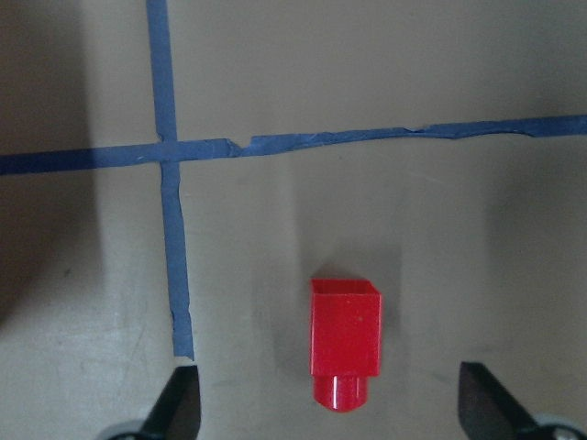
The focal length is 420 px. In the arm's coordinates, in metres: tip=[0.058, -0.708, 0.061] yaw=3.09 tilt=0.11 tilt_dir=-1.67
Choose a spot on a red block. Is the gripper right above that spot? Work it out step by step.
Red block: pixel (345, 321)
Spot straight below the gripper: (323, 355)
Error right in the picture ≈ 0.010 m
Error up in the picture ≈ 0.015 m
Picture right, in the arm's axes = (cos(yaw), sin(yaw)) = (cos(3.09), sin(3.09)) = (-0.999, 0.052)
Picture up, in the arm's axes = (-sin(yaw), cos(yaw)) = (-0.052, -0.999)
Move = error right × picture right + error up × picture up = 0.010 × (-0.999, 0.052) + 0.015 × (-0.052, -0.999) = (-0.011, -0.014) m
Goal = tip + move = (0.058, -0.708) + (-0.011, -0.014) = (0.047, -0.722) m
Length of the move = √((-0.011)² + (-0.014)²) = 0.018 m
Lined up (within 0.02 m)? 0.018 < 0.02, so yes
